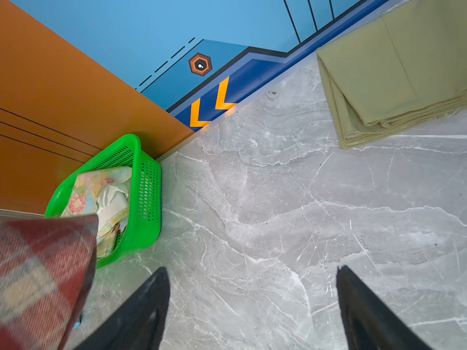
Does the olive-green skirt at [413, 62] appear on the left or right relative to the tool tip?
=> For the olive-green skirt at [413, 62], it's right.
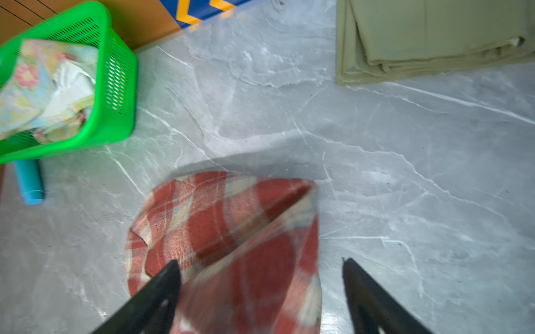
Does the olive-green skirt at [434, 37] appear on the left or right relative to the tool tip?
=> For the olive-green skirt at [434, 37], it's right.
